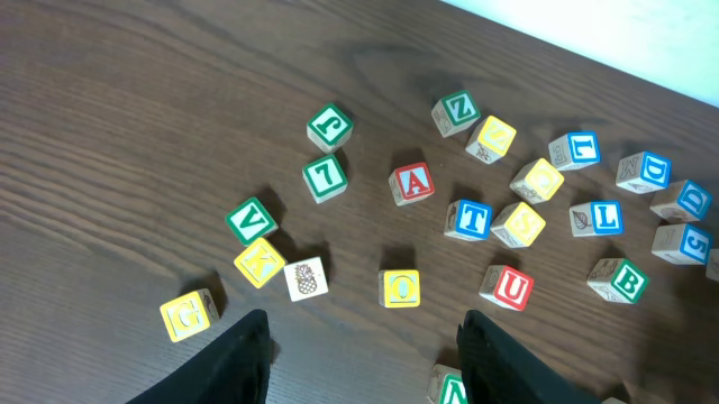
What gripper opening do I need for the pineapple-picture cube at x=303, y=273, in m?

Roughly 0.029 m.

